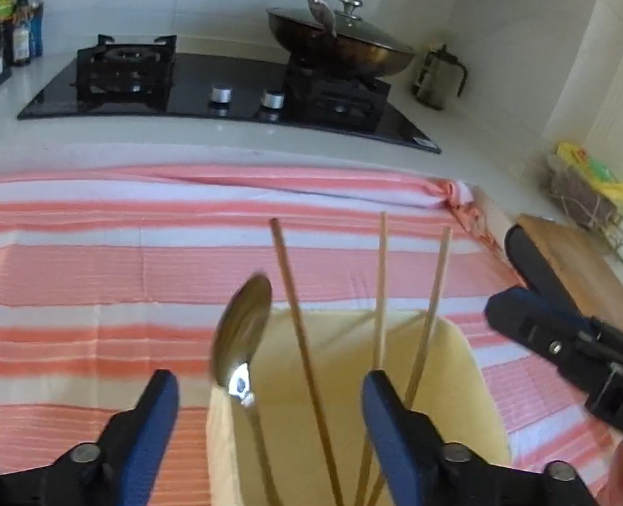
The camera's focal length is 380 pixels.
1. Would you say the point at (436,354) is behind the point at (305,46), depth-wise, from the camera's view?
No.
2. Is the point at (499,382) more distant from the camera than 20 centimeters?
Yes.
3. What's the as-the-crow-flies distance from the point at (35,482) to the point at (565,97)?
About 97.3 centimeters.
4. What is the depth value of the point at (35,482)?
I'd say 5.7 centimeters.
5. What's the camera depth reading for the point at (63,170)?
It's about 41.3 centimeters away.
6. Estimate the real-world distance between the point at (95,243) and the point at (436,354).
Estimated: 34.8 centimeters.
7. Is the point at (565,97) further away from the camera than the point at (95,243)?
Yes.
